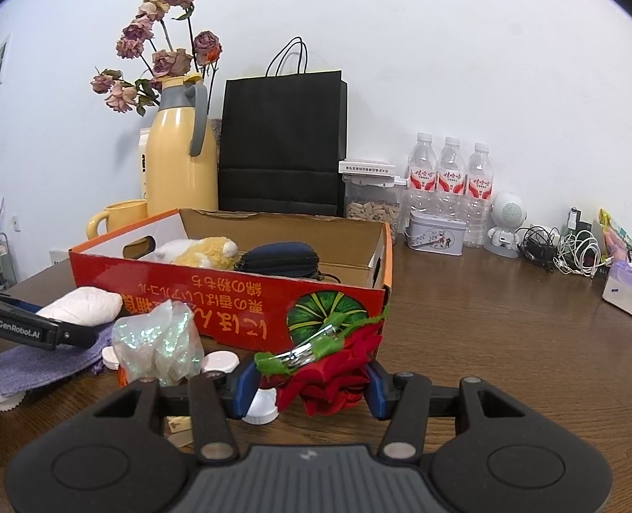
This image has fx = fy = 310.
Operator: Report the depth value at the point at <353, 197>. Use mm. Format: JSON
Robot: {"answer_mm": 561}
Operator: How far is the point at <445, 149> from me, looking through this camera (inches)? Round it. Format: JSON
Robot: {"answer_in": 23}
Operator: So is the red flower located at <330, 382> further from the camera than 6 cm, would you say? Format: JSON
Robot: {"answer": true}
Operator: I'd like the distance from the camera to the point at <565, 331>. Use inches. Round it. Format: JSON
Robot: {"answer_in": 11}
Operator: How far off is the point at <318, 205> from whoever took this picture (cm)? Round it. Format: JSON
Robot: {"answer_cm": 58}
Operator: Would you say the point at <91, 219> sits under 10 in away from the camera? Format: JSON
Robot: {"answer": false}
